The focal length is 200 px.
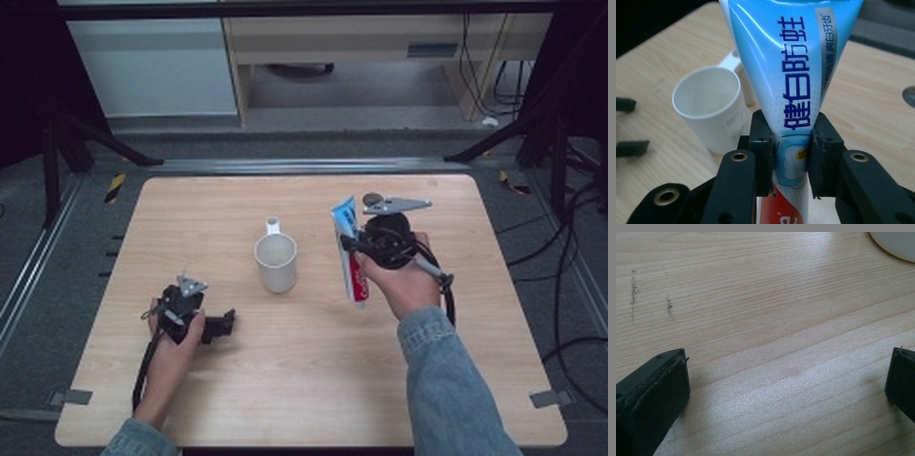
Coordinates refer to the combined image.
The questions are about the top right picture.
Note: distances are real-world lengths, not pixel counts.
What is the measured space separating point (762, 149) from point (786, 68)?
0.103 ft

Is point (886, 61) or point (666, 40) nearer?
point (886, 61)

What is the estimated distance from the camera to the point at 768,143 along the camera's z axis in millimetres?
75

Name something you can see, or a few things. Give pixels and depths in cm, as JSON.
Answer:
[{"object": "glossy blue-white toothpaste tube", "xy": [791, 70], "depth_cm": 7.4}]

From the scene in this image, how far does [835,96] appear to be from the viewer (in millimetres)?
320

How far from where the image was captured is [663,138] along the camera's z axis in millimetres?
316

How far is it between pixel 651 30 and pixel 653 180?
146.1cm

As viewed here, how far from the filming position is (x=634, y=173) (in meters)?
0.279

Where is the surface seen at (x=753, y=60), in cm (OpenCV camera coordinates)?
(-0.4, -1.9, 7.6)

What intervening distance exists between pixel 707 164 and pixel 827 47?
24.5cm

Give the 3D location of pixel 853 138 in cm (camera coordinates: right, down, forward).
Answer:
(12.0, 3.6, 27.4)

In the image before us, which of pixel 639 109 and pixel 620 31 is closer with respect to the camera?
pixel 639 109

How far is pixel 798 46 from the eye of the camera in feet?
0.239

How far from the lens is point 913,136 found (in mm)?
265

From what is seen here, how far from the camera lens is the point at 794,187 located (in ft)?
0.297

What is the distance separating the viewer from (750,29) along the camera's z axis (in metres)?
0.073

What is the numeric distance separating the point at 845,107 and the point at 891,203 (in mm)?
272
